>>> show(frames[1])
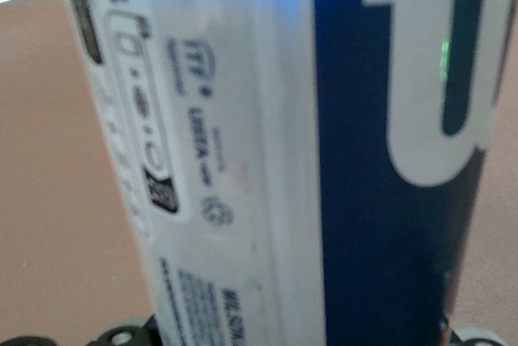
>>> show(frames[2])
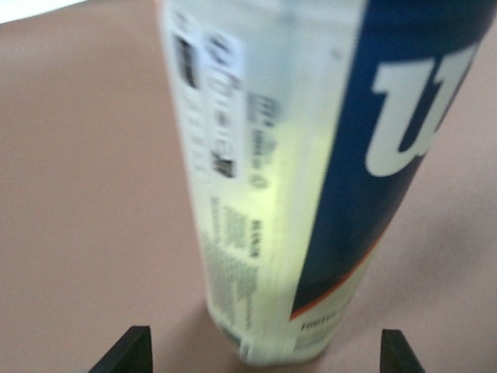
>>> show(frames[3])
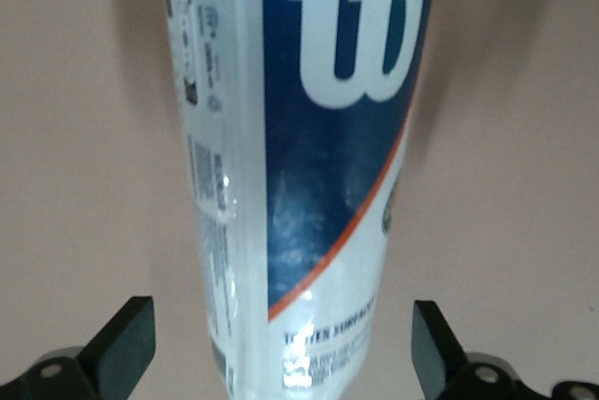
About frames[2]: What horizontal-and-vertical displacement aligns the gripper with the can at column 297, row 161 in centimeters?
right: 1.2 cm, up: 7.8 cm
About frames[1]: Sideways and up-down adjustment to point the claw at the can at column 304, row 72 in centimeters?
right: 0.7 cm, up: 7.8 cm
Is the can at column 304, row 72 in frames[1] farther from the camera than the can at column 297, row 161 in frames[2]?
no
